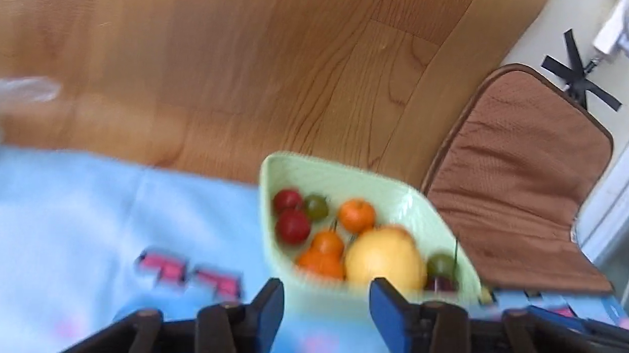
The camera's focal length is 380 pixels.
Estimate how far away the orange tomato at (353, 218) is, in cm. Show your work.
Real size ≈ 3.4 cm
Endpoints: (345, 228), (369, 203)
Apparent size = sqrt((369 - 345)^2 + (228 - 203)^2) = 35 px
Depth = focal length * real size / apparent size = 380 * 3.4 / 35 = 36.9 cm
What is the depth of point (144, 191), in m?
0.303
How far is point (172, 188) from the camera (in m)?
0.323
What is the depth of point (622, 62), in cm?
44.6
